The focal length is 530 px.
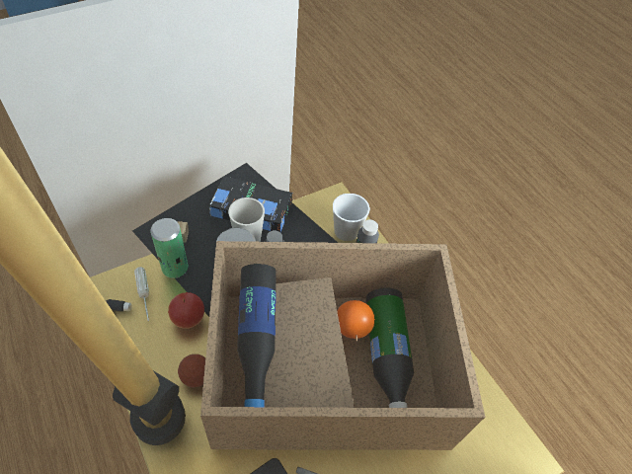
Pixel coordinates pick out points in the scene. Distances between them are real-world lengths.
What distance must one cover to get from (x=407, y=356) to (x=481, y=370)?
16.5 cm

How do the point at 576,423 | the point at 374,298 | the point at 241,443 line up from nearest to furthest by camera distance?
the point at 241,443, the point at 374,298, the point at 576,423

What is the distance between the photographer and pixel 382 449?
0.891 m

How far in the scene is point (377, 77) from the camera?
2.807 m

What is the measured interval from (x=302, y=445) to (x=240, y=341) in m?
0.202

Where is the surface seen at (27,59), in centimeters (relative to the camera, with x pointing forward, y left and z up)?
(92.9, 51.7, 31.7)

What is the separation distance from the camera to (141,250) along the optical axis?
1.478 meters

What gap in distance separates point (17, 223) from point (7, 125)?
7.943ft

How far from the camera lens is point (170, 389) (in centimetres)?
77.3

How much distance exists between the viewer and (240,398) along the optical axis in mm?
920

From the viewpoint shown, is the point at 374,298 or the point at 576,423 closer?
the point at 374,298

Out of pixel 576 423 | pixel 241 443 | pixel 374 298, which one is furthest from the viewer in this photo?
pixel 576 423

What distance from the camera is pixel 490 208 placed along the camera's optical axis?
2316 mm

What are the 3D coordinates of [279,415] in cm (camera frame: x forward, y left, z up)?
(74.2, 5.1, -24.9)

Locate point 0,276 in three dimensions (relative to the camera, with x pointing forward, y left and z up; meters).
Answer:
(1.939, 1.183, -0.147)

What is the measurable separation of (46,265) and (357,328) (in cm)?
59.7

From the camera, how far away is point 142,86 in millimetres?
1092

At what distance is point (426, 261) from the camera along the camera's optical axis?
0.961 meters

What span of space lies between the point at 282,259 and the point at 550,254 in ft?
5.261

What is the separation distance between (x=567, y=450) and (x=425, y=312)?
106.3cm

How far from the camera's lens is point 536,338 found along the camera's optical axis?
1.961 meters

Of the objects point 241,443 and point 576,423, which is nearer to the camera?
point 241,443
